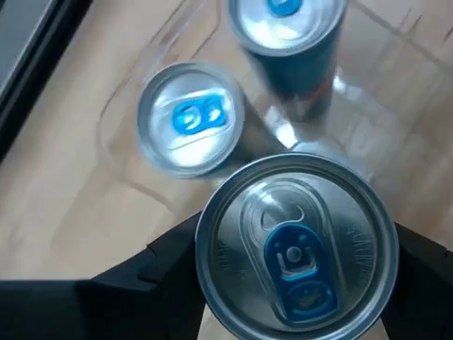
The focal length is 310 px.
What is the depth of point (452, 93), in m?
0.244
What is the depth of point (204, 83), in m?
0.138
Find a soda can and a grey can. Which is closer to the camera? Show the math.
Soda can: pixel (296, 239), depth ~ 8.1 cm
Grey can: pixel (202, 131), depth ~ 13.6 cm
Depths: 8.1 < 13.6
Closer to the camera: soda can
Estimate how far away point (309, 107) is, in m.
0.211
